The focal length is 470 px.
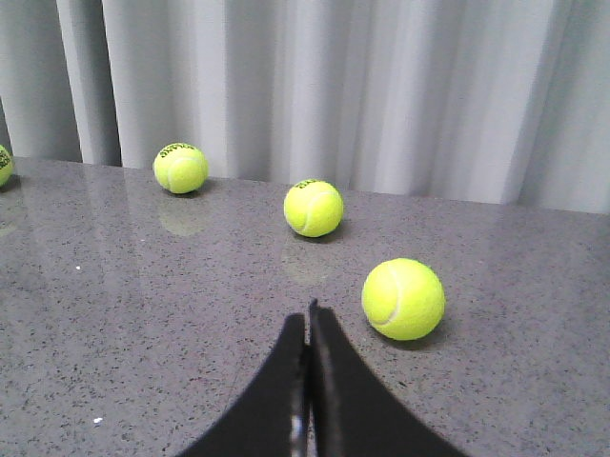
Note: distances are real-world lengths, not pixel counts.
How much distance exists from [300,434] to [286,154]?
645 millimetres

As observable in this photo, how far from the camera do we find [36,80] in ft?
2.251

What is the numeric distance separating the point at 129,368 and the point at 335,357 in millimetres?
307

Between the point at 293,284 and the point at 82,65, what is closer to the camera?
the point at 293,284

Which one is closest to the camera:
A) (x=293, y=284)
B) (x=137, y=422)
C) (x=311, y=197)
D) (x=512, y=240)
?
(x=137, y=422)

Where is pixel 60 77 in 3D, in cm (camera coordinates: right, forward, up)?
(-35.4, 69.3, 20.5)

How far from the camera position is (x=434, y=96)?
2.065 ft

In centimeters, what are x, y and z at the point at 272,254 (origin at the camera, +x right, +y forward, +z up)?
(-3.2, 50.7, -4.0)

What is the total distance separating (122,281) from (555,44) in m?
0.570

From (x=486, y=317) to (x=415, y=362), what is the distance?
99mm

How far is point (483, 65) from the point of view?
61.3cm

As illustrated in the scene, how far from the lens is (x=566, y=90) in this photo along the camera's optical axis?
619mm

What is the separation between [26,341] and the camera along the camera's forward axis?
37.3 centimetres

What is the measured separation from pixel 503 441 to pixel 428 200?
39.5 centimetres

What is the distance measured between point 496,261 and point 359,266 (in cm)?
15.4

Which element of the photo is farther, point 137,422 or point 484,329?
point 484,329

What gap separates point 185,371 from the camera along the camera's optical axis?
0.351 m

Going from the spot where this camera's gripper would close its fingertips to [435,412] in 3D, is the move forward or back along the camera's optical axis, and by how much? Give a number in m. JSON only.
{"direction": "forward", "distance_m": 0.212}

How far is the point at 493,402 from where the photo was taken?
0.340m

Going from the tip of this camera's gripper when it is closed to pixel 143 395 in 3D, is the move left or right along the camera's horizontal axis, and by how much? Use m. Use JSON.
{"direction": "left", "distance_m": 0.114}

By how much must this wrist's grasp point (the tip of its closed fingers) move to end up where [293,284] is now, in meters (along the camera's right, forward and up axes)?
(-0.012, 0.343, -0.034)

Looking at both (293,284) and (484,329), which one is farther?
(293,284)

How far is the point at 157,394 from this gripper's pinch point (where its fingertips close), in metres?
0.256

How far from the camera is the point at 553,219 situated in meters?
0.629

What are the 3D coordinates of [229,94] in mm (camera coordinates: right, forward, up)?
(-98, 633, 165)

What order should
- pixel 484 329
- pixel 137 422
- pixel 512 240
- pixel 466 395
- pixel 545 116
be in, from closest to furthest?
pixel 137 422 < pixel 466 395 < pixel 484 329 < pixel 512 240 < pixel 545 116

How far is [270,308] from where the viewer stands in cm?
42.2
